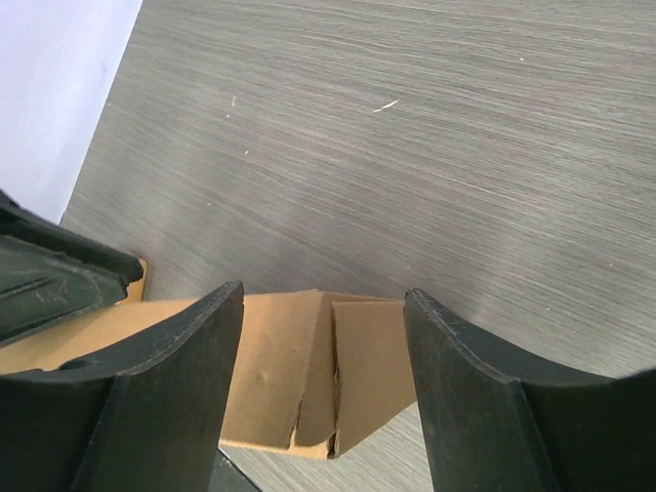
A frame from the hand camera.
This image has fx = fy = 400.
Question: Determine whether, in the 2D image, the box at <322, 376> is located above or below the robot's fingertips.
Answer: The box at <322, 376> appears below the robot's fingertips in the 2D image.

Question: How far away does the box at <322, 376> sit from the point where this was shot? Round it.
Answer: 15 centimetres or so.

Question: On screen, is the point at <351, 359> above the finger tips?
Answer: No.

